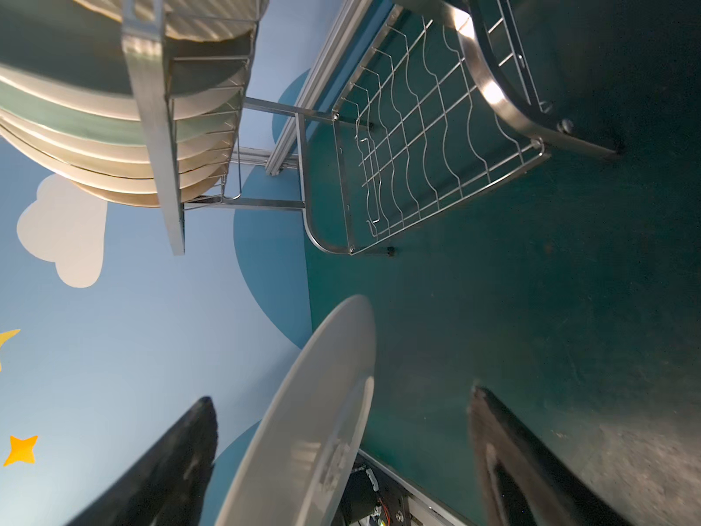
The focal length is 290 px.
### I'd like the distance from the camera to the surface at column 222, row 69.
roughly 17.4 cm

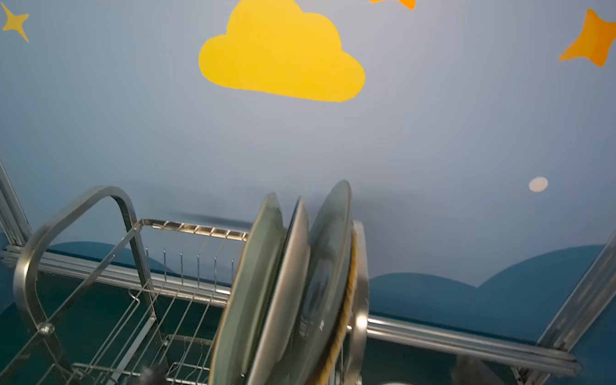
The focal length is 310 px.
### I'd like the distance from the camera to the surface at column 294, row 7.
roughly 42.9 cm

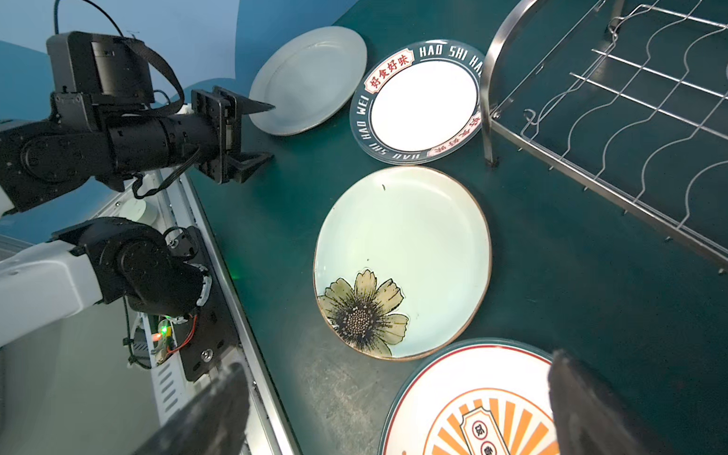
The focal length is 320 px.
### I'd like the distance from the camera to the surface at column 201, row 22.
roughly 51.7 cm

